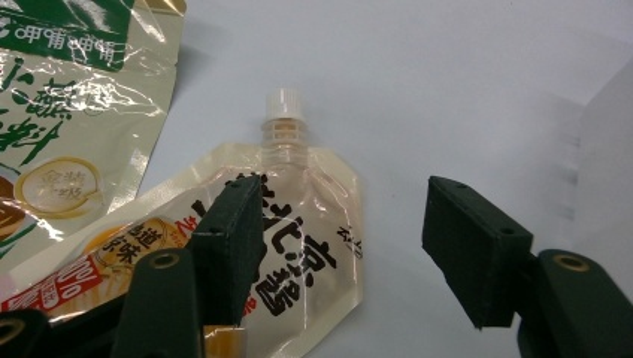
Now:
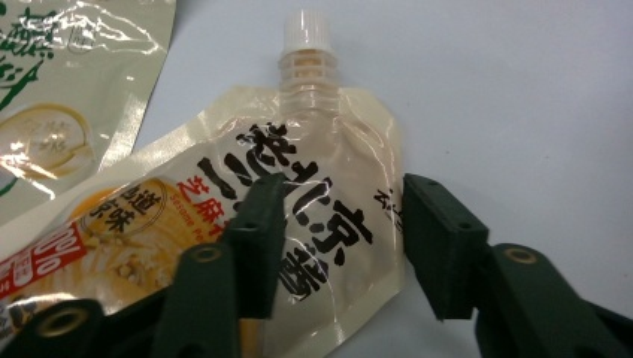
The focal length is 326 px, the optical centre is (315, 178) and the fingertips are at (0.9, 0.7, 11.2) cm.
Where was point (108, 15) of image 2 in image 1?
[119, 84]
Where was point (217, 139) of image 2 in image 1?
[208, 184]
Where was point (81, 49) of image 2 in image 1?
[95, 112]
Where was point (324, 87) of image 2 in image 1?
[297, 146]
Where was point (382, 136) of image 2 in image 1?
[345, 187]
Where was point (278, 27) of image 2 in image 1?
[260, 96]
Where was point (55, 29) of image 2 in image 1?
[74, 95]
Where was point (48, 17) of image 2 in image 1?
[68, 85]
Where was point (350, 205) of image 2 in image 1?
[317, 239]
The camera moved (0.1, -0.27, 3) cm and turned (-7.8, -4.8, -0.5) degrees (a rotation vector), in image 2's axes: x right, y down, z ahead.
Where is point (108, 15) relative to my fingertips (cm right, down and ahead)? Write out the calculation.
Match in image 1: (119, 84)
Lens distortion: small
Corrected for the turn = (119, 84) rotated by (7.8, 4.8, 0.5) degrees = (147, 38)
Disparity in x = 147 - 108 = 39 px
Pixels from centre = 147 - 315 = -168 px
Depth = (focal length × move right - pixels from centre × move ahead) / disparity = (326 × 0.1 - (-168) × 3) / 39 = (32.6 - (-504)) / 39 = 536.6 / 39 = 13.8 cm
Right of the camera ≈ -8.9 cm
Down from the camera ≈ -7.0 cm
Offset = (right, down, depth) - fingertips = (-8.9, -7.0, 13.8) - (0.9, 0.7, 11.2) = (-9.8, -7.7, 2.6) cm
If I closed now, would that point be between the fingertips? no
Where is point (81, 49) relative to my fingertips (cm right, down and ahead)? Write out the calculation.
Match in image 1: (95, 112)
Lens distortion: small
Corrected for the turn = (95, 112) rotated by (7.8, 4.8, 0.5) degrees = (126, 67)
Disparity in x = 126 - 81 = 45 px
Pixels from centre = 126 - 315 = -189 px
Depth = (focal length × move right - pixels from centre × move ahead) / disparity = (326 × 0.1 - (-189) × 3) / 45 = (32.6 - (-567)) / 45 = 599.6 / 45 = 13.3 cm
Right of the camera ≈ -9.7 cm
Down from the camera ≈ -5.3 cm
Offset = (right, down, depth) - fingertips = (-9.7, -5.3, 13.3) - (0.9, 0.7, 11.2) = (-10.6, -6.0, 2.1) cm
If I closed now, would that point be between the fingertips? no
